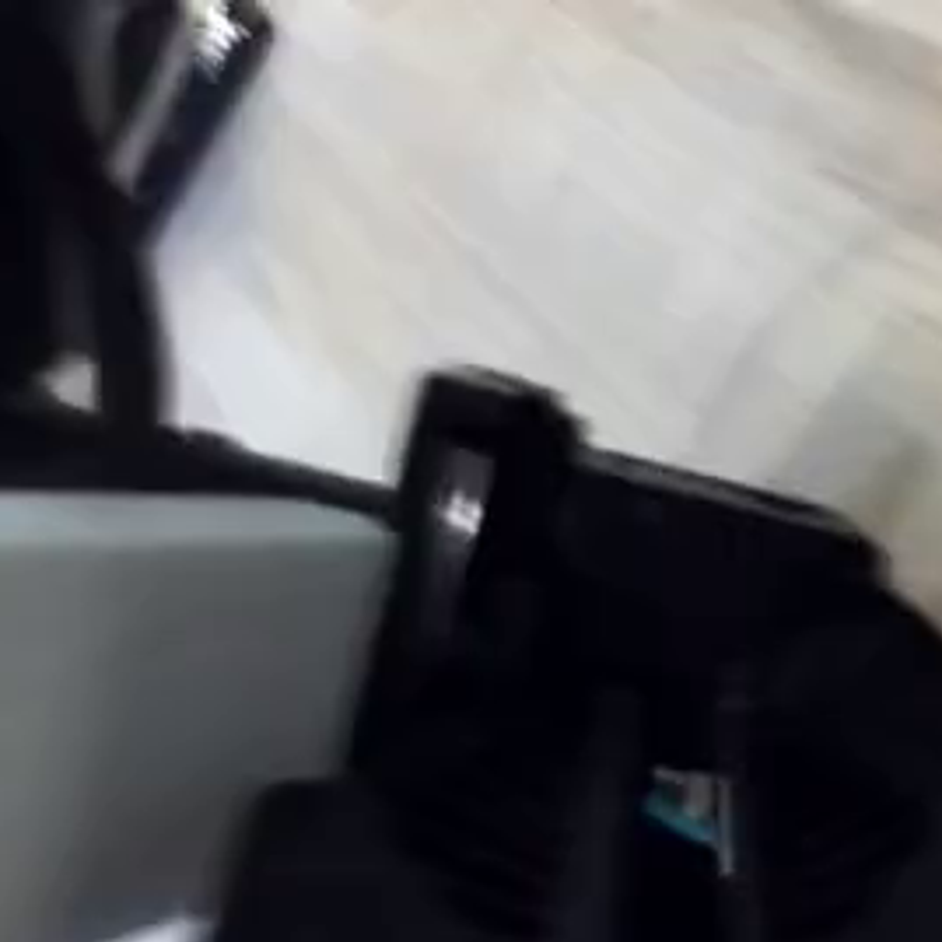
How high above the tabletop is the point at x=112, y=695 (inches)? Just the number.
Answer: 9.1
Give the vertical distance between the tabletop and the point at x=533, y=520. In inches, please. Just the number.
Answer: 6.8
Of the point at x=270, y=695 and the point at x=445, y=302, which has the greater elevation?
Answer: point at x=270, y=695
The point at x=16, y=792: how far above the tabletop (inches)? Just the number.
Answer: 9.5
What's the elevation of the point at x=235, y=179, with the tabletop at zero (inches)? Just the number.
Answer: 0.0
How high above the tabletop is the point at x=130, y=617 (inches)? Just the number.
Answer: 9.2
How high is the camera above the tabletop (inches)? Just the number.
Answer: 12.0
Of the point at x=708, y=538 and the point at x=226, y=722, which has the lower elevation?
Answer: point at x=708, y=538
